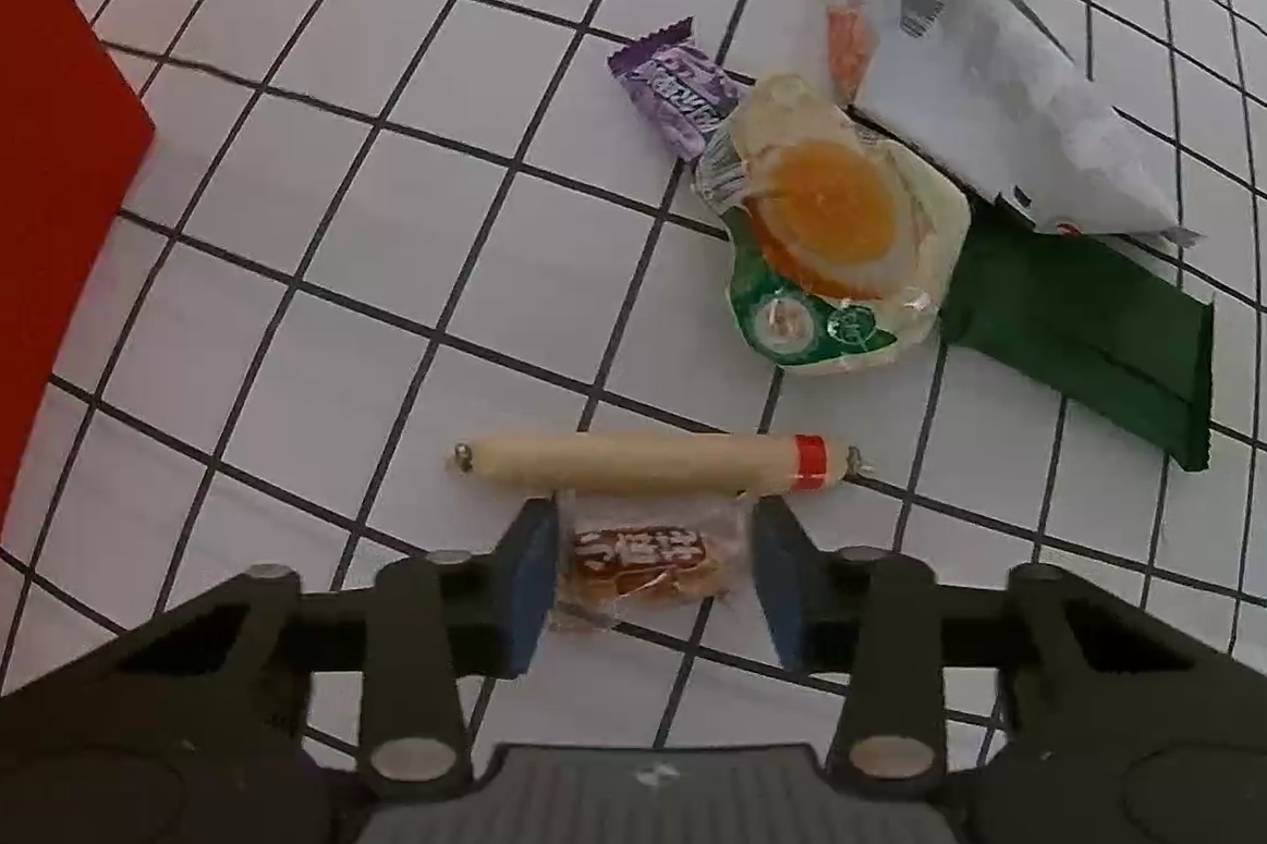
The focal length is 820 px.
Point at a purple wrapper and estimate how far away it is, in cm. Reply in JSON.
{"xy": [677, 87], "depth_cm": 20.1}
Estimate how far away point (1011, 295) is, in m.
0.20
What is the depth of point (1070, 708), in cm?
6.1
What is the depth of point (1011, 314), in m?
0.19
